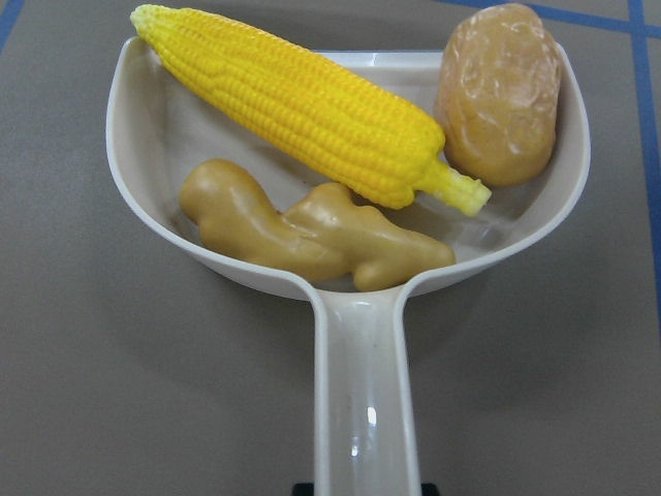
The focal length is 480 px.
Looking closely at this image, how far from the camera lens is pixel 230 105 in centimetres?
23.8

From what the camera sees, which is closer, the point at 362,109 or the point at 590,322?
the point at 362,109

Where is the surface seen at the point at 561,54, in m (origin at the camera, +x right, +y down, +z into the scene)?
(0.111, -0.095, 0.232)

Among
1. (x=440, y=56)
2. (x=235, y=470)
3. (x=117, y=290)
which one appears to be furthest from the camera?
(x=440, y=56)

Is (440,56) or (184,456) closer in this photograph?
(184,456)

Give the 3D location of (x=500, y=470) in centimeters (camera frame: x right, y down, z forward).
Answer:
(7.6, 9.9, 21.6)

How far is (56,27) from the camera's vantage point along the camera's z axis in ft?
0.948

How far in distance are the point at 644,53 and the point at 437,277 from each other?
0.236 m

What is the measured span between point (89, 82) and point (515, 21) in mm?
232

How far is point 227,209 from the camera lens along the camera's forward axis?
219 millimetres

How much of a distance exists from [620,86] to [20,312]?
0.357m

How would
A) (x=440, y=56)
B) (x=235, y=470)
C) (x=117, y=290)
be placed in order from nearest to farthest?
1. (x=235, y=470)
2. (x=117, y=290)
3. (x=440, y=56)

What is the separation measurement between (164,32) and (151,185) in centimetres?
8.0

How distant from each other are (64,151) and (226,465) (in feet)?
0.608

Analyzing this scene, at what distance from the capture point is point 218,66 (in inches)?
9.19

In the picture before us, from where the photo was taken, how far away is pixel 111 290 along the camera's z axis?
0.236 m

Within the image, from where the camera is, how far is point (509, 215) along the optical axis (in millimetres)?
244

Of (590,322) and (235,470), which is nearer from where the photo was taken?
(235,470)

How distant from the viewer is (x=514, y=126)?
0.715 ft

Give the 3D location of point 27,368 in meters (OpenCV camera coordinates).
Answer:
(-0.141, 0.055, 0.222)

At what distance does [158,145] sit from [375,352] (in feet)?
0.531

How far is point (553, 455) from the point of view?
0.220 m

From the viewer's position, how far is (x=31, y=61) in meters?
0.280
